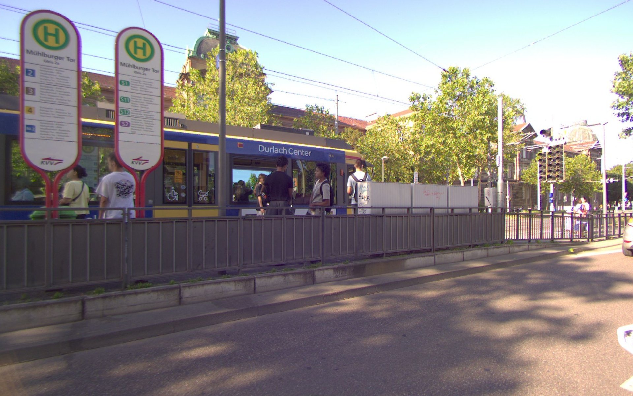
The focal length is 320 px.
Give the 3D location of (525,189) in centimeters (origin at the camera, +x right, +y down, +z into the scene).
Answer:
(4801, -235, 7564)

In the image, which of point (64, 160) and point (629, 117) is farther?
point (629, 117)

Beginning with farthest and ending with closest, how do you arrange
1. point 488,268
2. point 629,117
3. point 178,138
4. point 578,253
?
point 629,117, point 578,253, point 178,138, point 488,268

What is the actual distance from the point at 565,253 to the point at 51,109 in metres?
11.4

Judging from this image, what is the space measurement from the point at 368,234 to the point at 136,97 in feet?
13.9

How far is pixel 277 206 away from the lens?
530 cm

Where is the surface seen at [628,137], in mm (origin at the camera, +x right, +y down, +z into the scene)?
(22320, -4346, 23374)

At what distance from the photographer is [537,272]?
21.8 ft

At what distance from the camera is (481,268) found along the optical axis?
6.90 metres

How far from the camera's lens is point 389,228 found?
6365mm

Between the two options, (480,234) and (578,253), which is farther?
(578,253)

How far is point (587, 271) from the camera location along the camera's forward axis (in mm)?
6899

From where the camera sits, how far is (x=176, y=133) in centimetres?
766

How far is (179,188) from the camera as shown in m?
7.72

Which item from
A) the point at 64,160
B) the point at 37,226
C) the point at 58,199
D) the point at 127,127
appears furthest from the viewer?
the point at 58,199

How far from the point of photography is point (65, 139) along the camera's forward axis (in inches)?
147

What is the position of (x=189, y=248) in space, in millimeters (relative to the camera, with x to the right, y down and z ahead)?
(-1712, 615, 4302)

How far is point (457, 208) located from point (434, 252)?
4.93 feet

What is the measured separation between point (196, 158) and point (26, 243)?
22.6 feet

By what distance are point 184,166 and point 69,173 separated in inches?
116

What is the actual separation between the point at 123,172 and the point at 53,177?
0.81 m

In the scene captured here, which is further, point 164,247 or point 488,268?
point 488,268

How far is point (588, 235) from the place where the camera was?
472 inches
